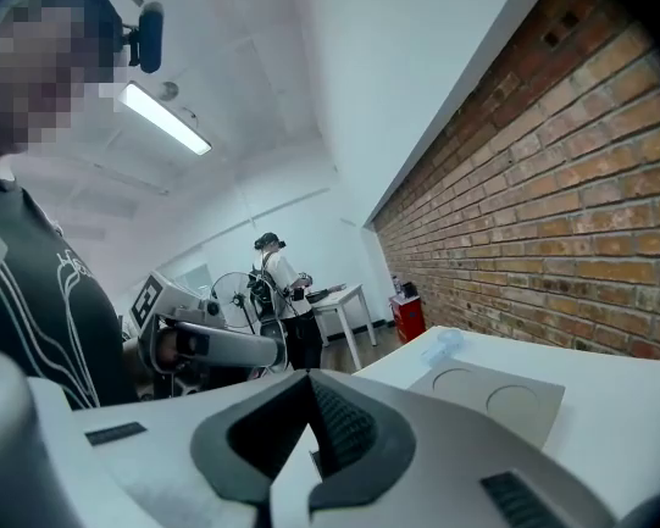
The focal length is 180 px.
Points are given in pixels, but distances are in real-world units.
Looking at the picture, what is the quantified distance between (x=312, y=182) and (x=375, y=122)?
165.4 centimetres

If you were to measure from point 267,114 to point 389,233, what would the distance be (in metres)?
2.120

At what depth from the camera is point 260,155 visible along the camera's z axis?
243.9cm

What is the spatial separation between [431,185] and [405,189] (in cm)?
30.4

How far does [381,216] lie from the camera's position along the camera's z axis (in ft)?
6.289

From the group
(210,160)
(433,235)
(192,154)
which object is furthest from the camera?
(210,160)

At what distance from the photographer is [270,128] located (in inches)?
86.34

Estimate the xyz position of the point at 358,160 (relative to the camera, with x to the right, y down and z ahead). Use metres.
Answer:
(0.255, -0.904, 1.498)

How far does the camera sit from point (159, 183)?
2208 mm

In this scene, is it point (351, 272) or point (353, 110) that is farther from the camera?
point (351, 272)

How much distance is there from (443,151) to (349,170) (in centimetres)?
129.3

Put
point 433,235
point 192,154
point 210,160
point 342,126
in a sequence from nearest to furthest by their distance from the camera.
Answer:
point 433,235 < point 342,126 < point 192,154 < point 210,160

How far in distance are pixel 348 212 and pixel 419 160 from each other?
1.581 meters

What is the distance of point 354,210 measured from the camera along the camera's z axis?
2392 mm

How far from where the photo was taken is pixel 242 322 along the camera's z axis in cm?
234.7

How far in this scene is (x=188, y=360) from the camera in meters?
0.135

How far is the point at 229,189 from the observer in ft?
8.096

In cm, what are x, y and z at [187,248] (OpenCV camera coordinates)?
(-233.3, -28.4, 251.7)

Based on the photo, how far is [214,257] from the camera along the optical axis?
8.302 ft

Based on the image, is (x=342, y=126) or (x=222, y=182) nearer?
(x=342, y=126)

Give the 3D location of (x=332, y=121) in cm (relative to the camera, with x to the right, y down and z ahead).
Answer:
(5.1, -148.9, 166.4)

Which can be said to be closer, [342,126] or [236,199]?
[342,126]

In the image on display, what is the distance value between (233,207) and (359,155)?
1997 millimetres
